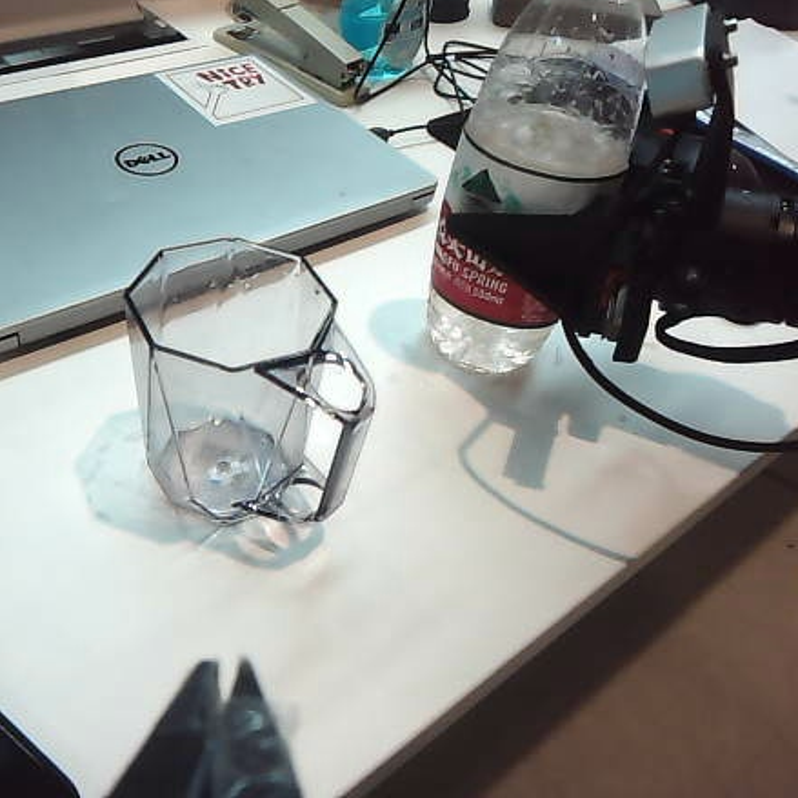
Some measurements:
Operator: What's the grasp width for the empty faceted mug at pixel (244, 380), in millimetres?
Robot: Roughly 89 millimetres.
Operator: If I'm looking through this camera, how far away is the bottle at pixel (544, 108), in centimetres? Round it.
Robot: That's 34 centimetres.
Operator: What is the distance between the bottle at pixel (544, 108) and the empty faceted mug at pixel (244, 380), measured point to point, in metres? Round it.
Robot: 0.17 metres or so.
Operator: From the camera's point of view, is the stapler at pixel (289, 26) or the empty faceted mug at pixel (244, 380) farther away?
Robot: Looks like the stapler.
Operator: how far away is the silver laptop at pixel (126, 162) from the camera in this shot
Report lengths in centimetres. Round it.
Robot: That's 53 centimetres.
